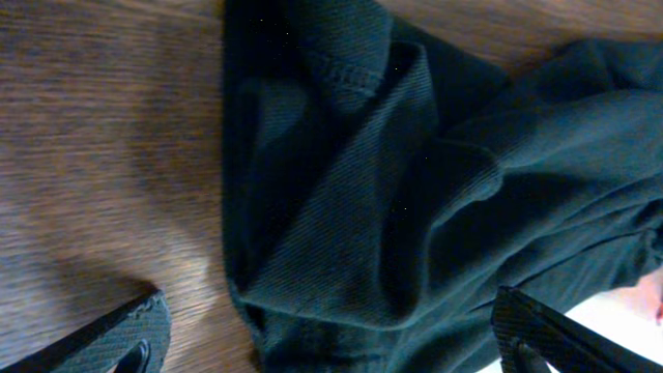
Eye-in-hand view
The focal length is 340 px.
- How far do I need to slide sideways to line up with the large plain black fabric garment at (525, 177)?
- Right: 0.10 m
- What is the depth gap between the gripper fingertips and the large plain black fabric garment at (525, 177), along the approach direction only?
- ~0.08 m
